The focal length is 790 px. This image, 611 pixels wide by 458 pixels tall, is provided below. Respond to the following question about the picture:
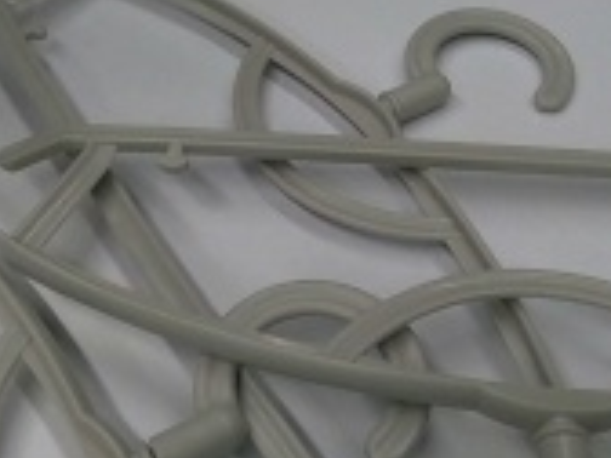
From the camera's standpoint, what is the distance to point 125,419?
0.22 metres

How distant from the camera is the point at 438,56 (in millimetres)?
314

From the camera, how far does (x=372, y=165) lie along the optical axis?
0.28 m

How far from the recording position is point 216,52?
0.32 m

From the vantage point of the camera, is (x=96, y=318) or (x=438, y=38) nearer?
(x=96, y=318)

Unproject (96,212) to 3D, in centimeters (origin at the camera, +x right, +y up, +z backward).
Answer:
(-7.3, 0.5, -27.2)

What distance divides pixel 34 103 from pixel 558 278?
202mm

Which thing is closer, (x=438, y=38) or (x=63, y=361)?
(x=63, y=361)

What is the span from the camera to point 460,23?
32.1 centimetres

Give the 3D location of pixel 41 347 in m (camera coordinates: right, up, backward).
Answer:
(-0.080, -0.036, -0.235)

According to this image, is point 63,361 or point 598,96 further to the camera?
point 598,96

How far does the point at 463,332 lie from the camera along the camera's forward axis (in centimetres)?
23.6

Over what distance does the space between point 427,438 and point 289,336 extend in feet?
0.16

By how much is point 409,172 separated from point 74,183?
116mm

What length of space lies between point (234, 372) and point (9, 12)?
208 mm

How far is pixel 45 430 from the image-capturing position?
220mm

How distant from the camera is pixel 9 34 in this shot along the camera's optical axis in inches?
12.94
